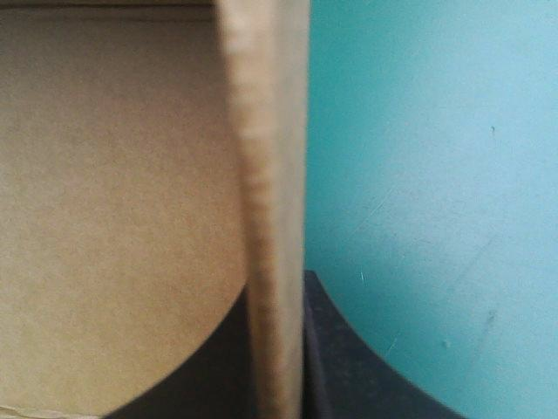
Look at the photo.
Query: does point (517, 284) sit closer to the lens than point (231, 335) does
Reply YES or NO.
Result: NO.
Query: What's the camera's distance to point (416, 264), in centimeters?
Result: Maybe 34 centimeters.
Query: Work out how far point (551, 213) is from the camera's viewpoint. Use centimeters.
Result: Estimated at 32 centimeters.
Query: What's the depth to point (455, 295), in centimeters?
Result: It's roughly 33 centimeters from the lens.
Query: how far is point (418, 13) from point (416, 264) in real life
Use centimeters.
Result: Around 23 centimeters.
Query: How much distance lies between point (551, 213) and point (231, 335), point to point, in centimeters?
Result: Somewhere around 32 centimeters.
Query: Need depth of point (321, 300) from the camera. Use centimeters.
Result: Depth: 10 centimeters.
